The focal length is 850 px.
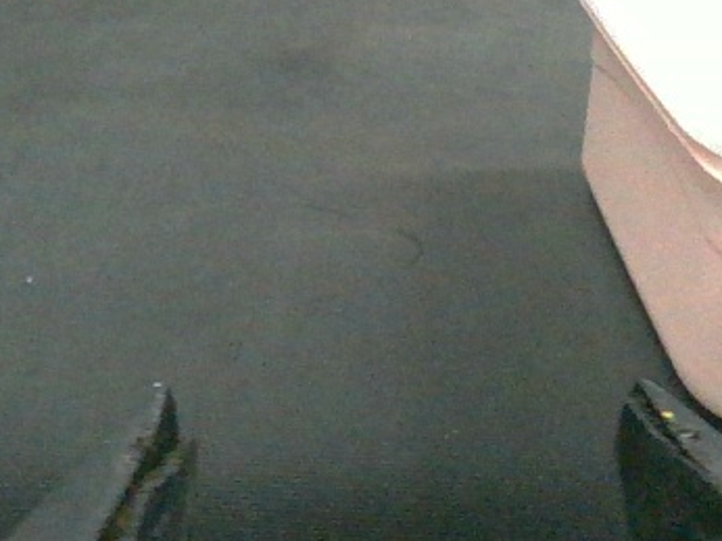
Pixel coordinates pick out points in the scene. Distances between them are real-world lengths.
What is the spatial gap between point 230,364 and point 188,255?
10.8 cm

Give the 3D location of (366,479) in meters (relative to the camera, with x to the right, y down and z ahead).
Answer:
(0.002, 0.095, 0.388)

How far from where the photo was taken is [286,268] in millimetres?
510

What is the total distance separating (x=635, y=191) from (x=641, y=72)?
87mm

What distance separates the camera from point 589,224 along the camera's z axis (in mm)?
559

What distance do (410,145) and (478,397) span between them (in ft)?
0.945

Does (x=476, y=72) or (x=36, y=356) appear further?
(x=476, y=72)

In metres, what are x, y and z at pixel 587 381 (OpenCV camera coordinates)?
(0.114, 0.056, 0.434)

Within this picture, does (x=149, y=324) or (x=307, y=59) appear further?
(x=307, y=59)

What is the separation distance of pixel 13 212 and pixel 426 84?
38.9 cm

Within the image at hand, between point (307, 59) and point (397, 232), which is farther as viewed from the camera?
point (307, 59)

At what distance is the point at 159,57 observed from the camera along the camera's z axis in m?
0.811

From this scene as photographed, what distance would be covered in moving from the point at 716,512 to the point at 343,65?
29.80 inches

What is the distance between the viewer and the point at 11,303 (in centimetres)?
46.9

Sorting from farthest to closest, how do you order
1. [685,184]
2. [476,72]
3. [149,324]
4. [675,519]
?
[476,72] → [149,324] → [685,184] → [675,519]

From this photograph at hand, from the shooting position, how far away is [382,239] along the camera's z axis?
21.20 inches

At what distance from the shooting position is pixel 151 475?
0.279 ft

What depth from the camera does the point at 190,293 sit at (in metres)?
0.483

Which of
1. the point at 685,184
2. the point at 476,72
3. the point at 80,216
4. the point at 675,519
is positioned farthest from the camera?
the point at 476,72

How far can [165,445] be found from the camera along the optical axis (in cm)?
9.0

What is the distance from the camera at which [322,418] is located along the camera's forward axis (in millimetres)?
409

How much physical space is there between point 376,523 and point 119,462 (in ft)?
1.030

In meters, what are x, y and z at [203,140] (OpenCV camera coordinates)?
(-0.125, -0.102, 0.652)
